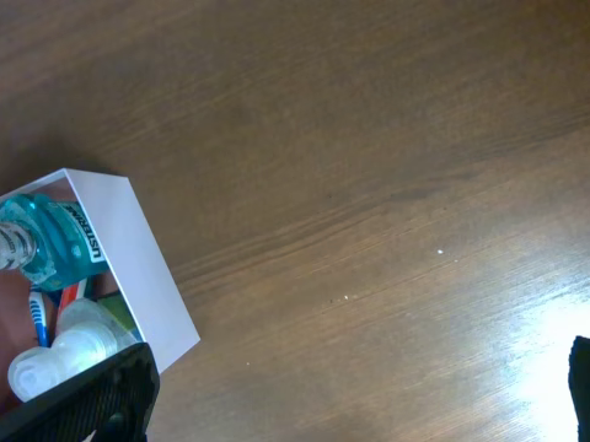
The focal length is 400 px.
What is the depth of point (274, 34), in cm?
41.6
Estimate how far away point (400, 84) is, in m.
0.415
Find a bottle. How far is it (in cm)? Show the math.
Position in the image: (38, 241)
Opposite edges: (33, 195), (33, 281)
Span in pixels = 281 − 195 = 86 px
Actual span ≈ 6.5 cm
Depth = focal length × actual span / span in pixels = 400 × 6.5 / 86 = 30.2 cm
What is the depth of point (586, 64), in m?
0.410
